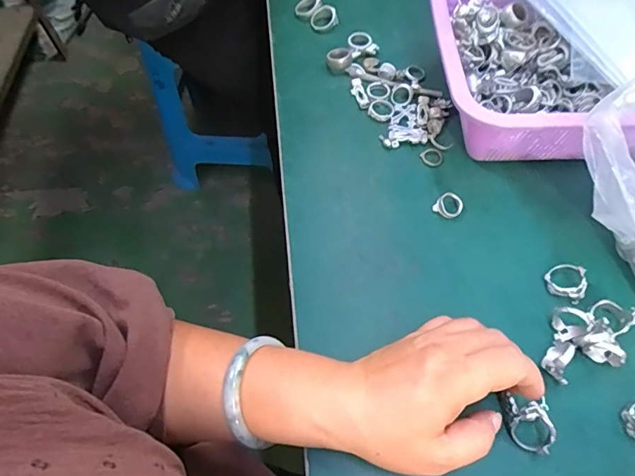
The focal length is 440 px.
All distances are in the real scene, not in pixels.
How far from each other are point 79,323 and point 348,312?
0.179 m

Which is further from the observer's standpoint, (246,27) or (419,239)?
(246,27)

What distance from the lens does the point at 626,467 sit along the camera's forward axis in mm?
276

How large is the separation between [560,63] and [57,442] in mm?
463

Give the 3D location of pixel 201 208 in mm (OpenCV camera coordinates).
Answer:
(-331, -86, 1273)

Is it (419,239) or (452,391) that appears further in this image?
(419,239)

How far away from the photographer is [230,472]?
378mm

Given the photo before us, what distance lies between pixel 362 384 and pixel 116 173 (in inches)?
49.38

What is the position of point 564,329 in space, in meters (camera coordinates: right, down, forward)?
(0.177, 0.066, 0.314)

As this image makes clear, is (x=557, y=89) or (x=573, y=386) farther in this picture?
(x=557, y=89)

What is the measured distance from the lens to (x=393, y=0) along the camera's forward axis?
52.2 centimetres

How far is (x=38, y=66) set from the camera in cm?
147.8

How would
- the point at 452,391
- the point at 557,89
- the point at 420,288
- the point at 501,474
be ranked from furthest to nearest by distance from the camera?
the point at 557,89 > the point at 420,288 > the point at 501,474 > the point at 452,391

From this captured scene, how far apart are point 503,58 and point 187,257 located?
3.181ft

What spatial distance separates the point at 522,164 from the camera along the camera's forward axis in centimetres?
38.9

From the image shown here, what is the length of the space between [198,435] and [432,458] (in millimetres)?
147

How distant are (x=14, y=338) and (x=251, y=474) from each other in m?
0.252

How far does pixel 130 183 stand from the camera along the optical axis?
1301 mm

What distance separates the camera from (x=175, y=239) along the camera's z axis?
1197mm

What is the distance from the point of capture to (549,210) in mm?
366

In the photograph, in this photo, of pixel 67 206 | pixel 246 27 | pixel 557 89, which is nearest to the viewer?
pixel 557 89

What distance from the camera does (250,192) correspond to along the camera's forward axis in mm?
1244

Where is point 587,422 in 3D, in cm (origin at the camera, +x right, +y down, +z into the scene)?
(17.9, 12.2, 28.9)
